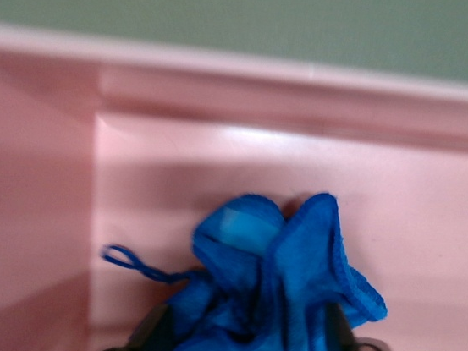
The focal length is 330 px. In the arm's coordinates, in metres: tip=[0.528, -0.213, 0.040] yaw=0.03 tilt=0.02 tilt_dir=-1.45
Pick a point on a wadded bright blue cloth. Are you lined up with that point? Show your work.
Wadded bright blue cloth: at (267, 309)
Spot straight below the gripper: (250, 290)
Error right in the image ≈ 0.010 m
Error up in the image ≈ -0.007 m
Image right, in the arm's axes = (cos(yaw), sin(yaw)) = (cos(0.03), sin(0.03)) = (1.000, 0.030)
Image up, in the arm's axes = (-sin(yaw), cos(yaw)) = (-0.030, 1.000)
Move = error right * image right + error up * image up = 0.010 * (1.000, 0.030) + (-0.007) * (-0.030, 1.000) = (0.010, -0.007) m
New position = tip + move = (0.528, -0.213) + (0.010, -0.007) = (0.538, -0.220) m
Length of the move = sqrt(0.010^2 + (-0.007)^2) = 0.012 m
Lined up (within 0.02 m)? 0.012 < 0.02, so yes
